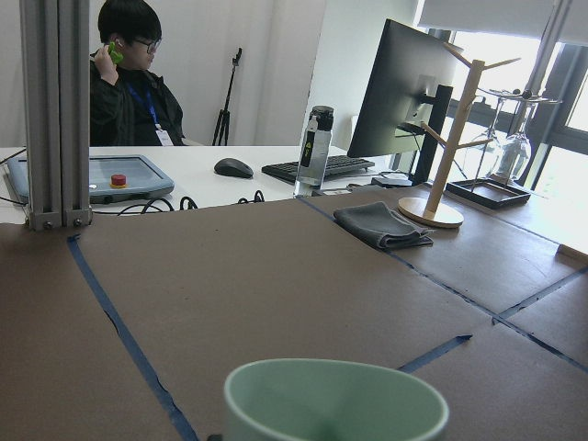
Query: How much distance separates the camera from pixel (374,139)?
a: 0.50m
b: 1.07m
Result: b
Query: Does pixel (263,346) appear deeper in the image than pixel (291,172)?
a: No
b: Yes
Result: a
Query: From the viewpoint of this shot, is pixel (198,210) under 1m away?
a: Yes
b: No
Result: a
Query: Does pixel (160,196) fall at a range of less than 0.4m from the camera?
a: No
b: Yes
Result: a
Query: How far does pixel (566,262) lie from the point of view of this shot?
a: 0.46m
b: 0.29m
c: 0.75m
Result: c
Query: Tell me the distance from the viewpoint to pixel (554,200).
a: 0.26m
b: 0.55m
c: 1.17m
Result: c
